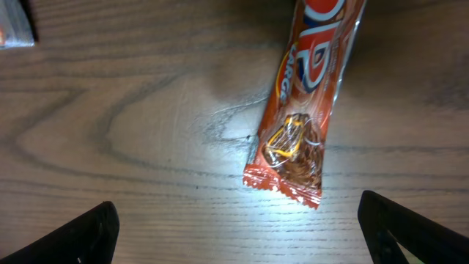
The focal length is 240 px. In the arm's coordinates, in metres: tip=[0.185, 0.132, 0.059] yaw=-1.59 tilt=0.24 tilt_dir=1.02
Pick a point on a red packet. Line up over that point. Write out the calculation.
Red packet: pixel (283, 167)
Going straight down, the gripper lands at: (251, 159)
Gap right in the picture ~ 0.020 m
Gap up in the picture ~ -0.001 m
Picture right, in the arm's axes = (cos(yaw), sin(yaw)) = (cos(-1.59), sin(-1.59)) = (-0.019, -1.000)
Picture up, in the arm's axes = (-sin(yaw), cos(yaw)) = (1.000, -0.019)
Move = gap right * picture right + gap up * picture up = 0.020 * (-0.019, -1.000) + (-0.001) * (1.000, -0.019) = (-0.001, -0.020) m
Goal = tip + move = (0.185, 0.132) + (-0.001, -0.020) = (0.184, 0.112) m
Length of the move = sqrt((-0.001)**2 + (-0.020)**2) = 0.02002 m
Already lined up (within 0.02 m)? 0.02002 >= 0.02, so no
